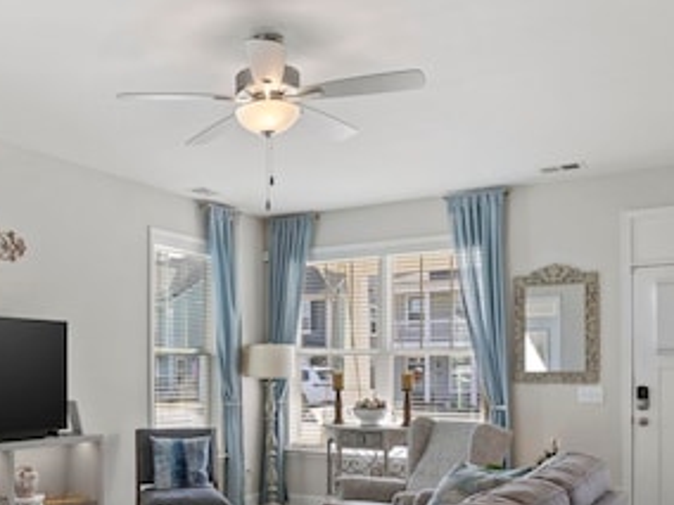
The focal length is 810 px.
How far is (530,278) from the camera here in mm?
6321

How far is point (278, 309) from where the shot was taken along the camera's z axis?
7147 millimetres

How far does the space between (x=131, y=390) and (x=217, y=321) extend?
3.94ft

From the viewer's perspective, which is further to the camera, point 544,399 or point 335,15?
point 544,399

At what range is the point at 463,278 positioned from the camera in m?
6.44

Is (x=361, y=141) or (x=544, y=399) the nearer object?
(x=361, y=141)

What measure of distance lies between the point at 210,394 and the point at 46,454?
1906 millimetres

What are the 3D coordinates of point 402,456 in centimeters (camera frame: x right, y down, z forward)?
(50, 161, 638)

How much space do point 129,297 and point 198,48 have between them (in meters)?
2.62

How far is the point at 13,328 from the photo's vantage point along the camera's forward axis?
175 inches

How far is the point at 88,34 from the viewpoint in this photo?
3.29 m

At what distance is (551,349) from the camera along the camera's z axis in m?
6.20

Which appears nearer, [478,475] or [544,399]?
[478,475]

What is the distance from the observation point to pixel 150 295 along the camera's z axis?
5.87 metres

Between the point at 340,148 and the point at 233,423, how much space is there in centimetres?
265

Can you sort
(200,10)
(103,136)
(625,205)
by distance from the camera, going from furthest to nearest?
1. (625,205)
2. (103,136)
3. (200,10)

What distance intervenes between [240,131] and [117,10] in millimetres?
1674

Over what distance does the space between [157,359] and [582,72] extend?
11.6ft

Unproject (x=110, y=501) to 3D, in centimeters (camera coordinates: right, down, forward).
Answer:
(-146, 161, 493)

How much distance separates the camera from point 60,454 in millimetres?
4923

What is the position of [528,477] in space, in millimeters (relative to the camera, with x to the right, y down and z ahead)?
(670, 811, 2964)

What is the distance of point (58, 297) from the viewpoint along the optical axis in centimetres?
505

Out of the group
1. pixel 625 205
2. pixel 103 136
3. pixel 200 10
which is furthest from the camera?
pixel 625 205
